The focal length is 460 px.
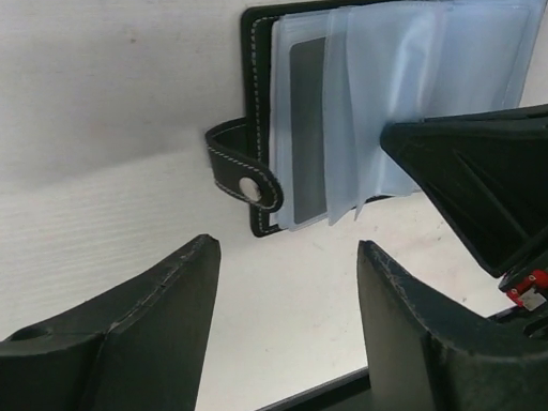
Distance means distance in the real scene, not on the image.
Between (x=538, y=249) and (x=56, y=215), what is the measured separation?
18.0 centimetres

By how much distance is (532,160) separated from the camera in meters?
0.164

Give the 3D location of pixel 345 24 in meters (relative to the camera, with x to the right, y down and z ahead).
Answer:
(0.027, -0.070, 0.174)

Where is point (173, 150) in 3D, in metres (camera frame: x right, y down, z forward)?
(-0.039, -0.022, 0.183)

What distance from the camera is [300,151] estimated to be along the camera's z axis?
19.8 cm

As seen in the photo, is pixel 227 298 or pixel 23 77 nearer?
pixel 23 77

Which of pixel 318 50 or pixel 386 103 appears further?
pixel 386 103

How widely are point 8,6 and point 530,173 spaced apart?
18.2 centimetres

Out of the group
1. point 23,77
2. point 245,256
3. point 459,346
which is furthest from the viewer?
point 245,256

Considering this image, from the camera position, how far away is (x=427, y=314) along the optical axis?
83mm

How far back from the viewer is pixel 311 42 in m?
0.173

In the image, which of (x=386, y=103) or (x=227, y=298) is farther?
(x=227, y=298)

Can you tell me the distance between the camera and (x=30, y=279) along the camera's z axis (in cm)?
18.8

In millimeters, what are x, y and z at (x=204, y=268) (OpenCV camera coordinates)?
(-19, 17, 131)

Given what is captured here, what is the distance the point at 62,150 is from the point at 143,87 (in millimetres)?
36

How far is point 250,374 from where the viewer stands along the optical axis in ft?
0.938

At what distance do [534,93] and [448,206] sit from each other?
0.375 ft

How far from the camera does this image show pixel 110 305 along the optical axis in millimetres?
91

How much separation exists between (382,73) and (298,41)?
0.044m

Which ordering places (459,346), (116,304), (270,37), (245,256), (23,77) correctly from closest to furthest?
(459,346) < (116,304) < (23,77) < (270,37) < (245,256)

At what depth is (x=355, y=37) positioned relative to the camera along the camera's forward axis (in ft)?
0.590

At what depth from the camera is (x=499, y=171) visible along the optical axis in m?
0.178

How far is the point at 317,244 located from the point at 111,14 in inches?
5.86
